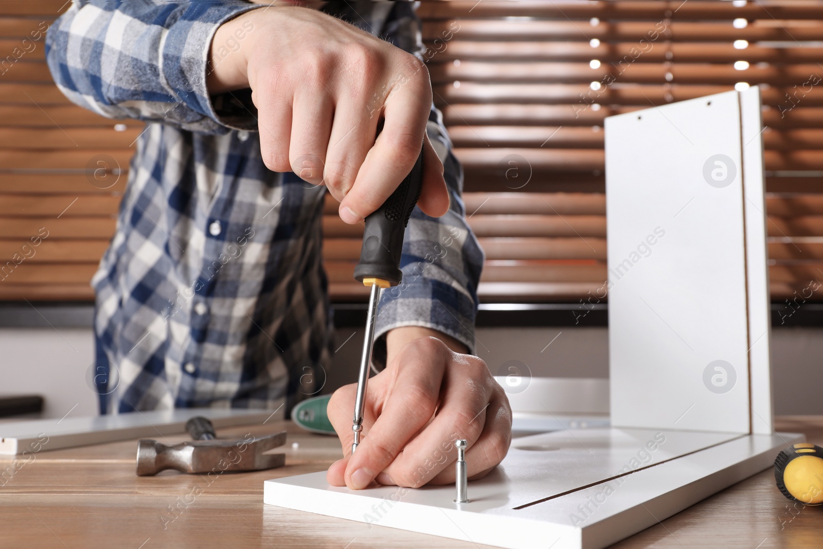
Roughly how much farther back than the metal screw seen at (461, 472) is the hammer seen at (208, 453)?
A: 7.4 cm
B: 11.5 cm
B: 11.5 cm
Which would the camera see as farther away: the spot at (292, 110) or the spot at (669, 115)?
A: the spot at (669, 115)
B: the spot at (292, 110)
A: the spot at (669, 115)
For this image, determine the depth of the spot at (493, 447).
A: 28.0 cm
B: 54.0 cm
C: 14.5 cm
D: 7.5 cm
B: 54.0 cm
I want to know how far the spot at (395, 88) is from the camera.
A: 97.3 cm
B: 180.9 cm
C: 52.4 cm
C: 52.4 cm
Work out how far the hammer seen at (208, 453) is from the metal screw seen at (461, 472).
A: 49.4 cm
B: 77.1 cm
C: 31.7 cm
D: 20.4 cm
D: 20.4 cm
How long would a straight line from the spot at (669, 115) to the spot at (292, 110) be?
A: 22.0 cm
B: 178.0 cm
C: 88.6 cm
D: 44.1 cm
D: 44.1 cm
